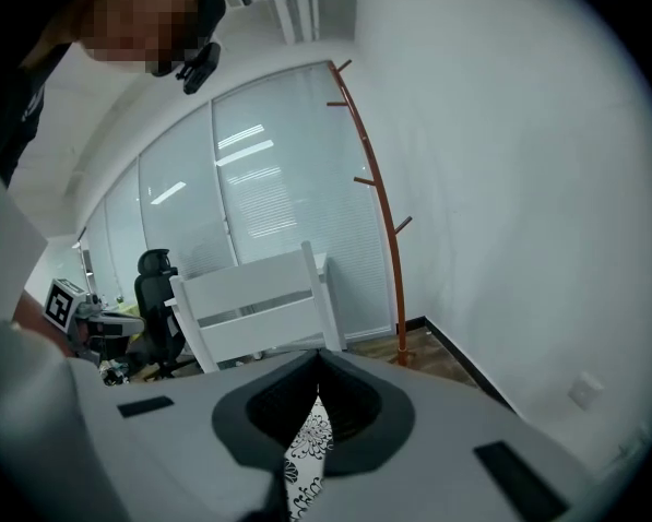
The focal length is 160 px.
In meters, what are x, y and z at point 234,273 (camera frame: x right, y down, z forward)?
(-0.216, 0.029, 0.357)

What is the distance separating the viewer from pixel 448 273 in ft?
2.674

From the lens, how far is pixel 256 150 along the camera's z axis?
100.8 centimetres

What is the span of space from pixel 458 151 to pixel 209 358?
1156 millimetres

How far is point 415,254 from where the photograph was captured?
1101 millimetres

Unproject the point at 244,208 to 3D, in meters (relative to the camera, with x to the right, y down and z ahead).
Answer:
(-0.585, -0.385, 1.083)

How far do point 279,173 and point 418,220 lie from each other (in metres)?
1.000

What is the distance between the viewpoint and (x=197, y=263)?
1149 mm

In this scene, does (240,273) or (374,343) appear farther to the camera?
(374,343)

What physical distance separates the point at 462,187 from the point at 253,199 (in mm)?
1216

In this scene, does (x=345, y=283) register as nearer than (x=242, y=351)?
No

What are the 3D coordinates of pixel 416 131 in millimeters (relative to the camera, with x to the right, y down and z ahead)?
(520, -742, 744)

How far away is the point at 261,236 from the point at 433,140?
46.71 inches

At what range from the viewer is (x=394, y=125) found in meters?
0.939

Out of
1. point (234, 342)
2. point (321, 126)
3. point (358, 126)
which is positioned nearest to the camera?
point (234, 342)

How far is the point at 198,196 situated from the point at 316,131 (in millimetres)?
1016

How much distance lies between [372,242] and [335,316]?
1.908 feet

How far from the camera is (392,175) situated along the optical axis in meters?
1.033

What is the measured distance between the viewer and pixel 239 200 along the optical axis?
1.073 meters

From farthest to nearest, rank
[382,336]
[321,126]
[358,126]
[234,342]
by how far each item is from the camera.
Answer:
[382,336] > [321,126] > [358,126] > [234,342]

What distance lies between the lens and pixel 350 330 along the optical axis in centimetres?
124.1

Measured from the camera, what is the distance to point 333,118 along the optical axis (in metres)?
0.964

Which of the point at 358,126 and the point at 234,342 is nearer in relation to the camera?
the point at 234,342
